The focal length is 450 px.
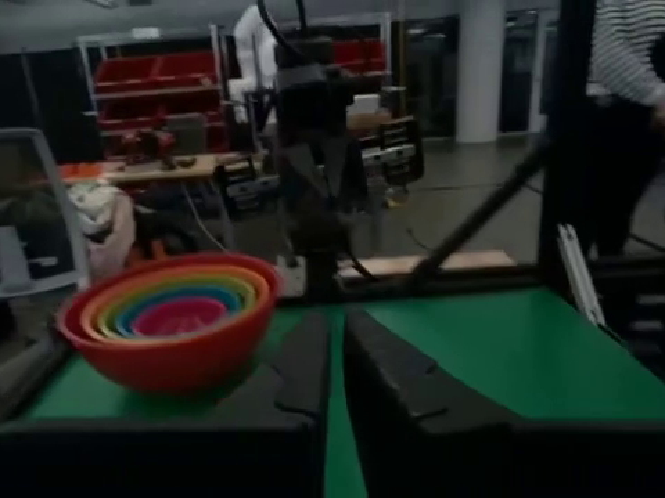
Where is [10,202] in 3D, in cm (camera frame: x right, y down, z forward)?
(-129.0, -18.6, 170.7)

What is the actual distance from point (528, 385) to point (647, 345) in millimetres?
383

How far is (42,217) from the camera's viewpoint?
173.4 cm

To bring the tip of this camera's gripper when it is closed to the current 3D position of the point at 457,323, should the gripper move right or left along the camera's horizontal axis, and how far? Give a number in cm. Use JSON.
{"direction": "right", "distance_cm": 17.4}

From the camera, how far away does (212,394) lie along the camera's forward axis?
524 mm

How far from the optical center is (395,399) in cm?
6.9

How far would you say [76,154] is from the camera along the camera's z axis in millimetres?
3749

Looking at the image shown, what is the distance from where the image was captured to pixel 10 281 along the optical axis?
67.21 inches

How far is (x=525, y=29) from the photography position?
17.652ft

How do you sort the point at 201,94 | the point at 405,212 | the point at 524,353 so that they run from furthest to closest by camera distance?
1. the point at 405,212
2. the point at 201,94
3. the point at 524,353

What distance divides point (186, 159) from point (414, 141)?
9.241 ft

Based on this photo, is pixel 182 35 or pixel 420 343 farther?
pixel 182 35

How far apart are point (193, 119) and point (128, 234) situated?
61.84 inches

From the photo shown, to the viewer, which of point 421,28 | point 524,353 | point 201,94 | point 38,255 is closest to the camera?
point 524,353

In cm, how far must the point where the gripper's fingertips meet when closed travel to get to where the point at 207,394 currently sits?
46.9

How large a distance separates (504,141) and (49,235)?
214.00 inches

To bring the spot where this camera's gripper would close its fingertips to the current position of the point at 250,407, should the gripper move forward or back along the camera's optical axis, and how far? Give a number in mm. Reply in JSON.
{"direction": "back", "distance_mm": 50}

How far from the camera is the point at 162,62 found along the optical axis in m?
3.506

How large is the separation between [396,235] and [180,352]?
3.103m

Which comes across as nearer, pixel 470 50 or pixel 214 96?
pixel 214 96

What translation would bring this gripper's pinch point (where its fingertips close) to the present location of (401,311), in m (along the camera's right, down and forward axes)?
(0.100, 0.076, 0.580)

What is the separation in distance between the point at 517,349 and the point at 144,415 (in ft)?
1.508

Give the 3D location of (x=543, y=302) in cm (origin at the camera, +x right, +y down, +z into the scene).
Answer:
(31.7, 8.1, 69.2)

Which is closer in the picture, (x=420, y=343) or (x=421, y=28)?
(x=420, y=343)

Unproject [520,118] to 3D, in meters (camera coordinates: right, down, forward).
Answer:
(2.312, -1.618, 5.687)

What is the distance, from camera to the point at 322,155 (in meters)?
0.393

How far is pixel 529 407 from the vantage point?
0.480 m
